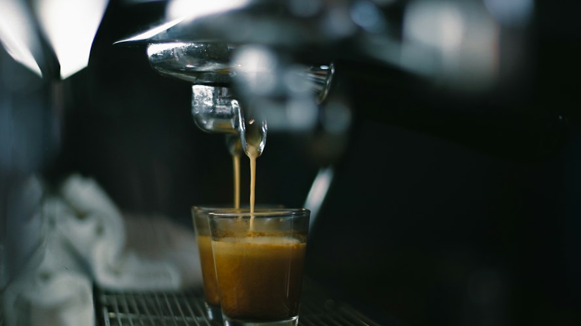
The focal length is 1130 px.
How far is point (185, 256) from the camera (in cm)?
71.0
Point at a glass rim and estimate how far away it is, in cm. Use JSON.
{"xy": [259, 213], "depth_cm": 57.8}
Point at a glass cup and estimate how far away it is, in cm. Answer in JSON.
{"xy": [259, 267], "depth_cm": 56.9}
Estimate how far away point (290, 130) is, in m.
0.772
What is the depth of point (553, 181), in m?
0.590
